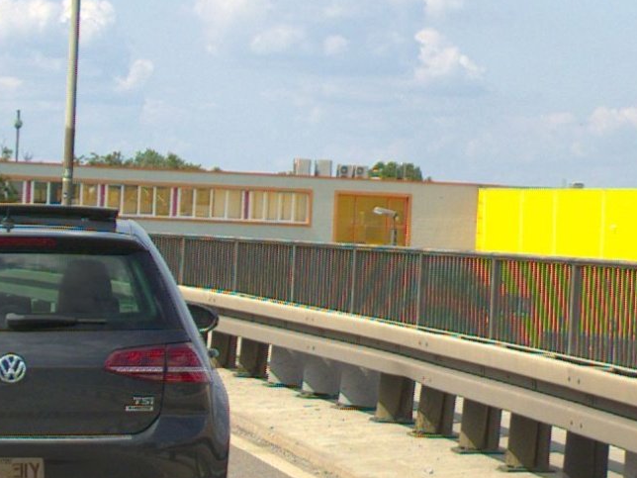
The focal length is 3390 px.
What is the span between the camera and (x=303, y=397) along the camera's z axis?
2381 centimetres

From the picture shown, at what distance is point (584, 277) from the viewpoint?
28.4 m

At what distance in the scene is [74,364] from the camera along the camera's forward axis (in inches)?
479

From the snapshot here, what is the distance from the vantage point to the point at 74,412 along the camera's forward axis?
1216 centimetres

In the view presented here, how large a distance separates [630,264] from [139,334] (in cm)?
1505

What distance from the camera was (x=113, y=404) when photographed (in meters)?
12.2

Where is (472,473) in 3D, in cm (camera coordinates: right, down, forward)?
(80, 121, 1765)

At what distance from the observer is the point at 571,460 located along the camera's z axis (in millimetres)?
17741

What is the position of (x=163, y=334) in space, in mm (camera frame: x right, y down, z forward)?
(-562, 346, 12335)

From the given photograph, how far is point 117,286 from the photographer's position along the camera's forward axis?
1230 cm

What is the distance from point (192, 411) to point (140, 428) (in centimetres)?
20

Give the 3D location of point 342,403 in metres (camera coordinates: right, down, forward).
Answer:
(0.16, 1.11, 23.20)

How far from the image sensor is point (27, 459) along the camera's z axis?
11.9m

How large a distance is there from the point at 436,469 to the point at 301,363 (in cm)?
752

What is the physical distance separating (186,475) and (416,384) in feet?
31.0

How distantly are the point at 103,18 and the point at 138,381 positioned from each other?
37104 mm

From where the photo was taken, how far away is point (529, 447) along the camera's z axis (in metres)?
19.2

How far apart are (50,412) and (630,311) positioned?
50.0 ft
